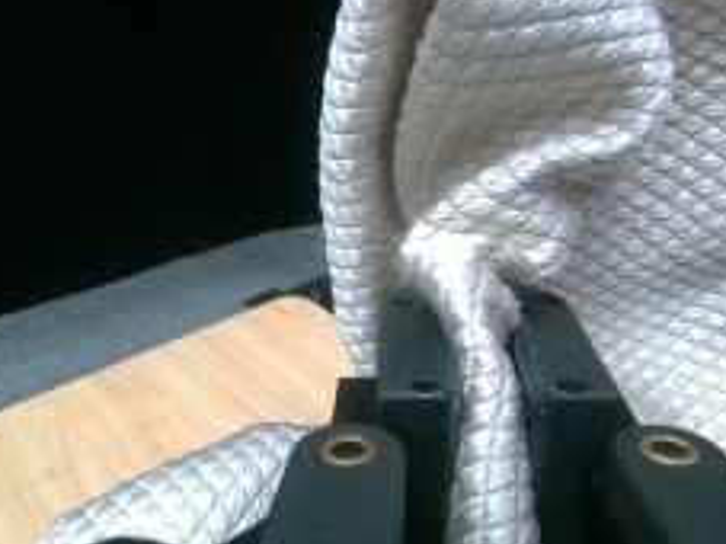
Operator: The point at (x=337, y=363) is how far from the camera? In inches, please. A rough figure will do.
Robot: Depth: 23 in.
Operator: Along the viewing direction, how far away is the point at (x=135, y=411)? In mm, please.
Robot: Close to 525 mm.
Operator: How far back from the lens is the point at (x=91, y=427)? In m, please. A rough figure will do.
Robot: The depth is 0.51 m.
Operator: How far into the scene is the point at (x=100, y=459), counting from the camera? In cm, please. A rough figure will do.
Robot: About 48 cm.
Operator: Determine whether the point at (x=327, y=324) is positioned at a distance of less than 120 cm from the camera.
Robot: Yes
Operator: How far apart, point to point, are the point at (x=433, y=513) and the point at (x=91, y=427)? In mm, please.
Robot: I get 483 mm.
